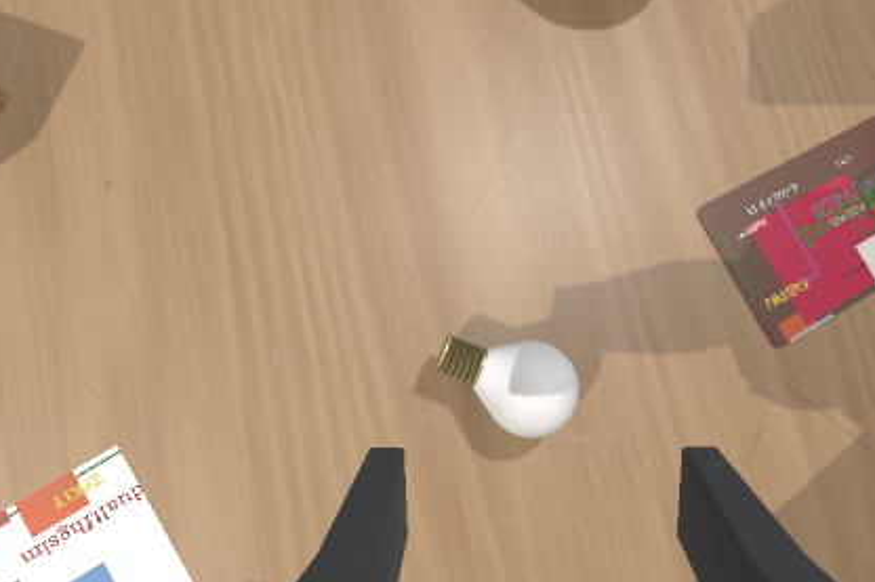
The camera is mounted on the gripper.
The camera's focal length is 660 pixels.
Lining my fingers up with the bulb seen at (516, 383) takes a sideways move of 0.2cm left.
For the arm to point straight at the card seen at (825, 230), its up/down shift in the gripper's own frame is 2.6cm up.
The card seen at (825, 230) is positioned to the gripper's right.
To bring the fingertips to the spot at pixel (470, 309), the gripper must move 1.5cm left, 0.6cm up and 9.4cm forward.
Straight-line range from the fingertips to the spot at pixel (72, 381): 14.2cm.
